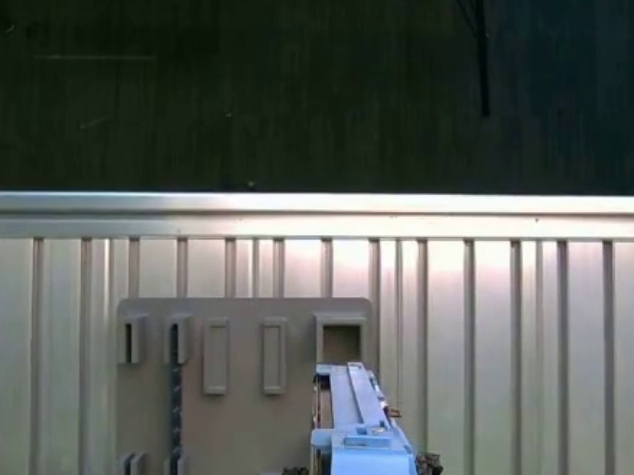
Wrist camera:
### Depth estimate for the point at (152, 139), please.
1.29 meters

### From the camera, how far is the point at (452, 59)?
1.31 meters

### Is the point at (64, 374) nearer the camera than the point at (608, 91), or is it the reverse?
the point at (64, 374)

### Okay, the point at (511, 129) versus the point at (415, 355): which one's closer to the camera?
the point at (415, 355)

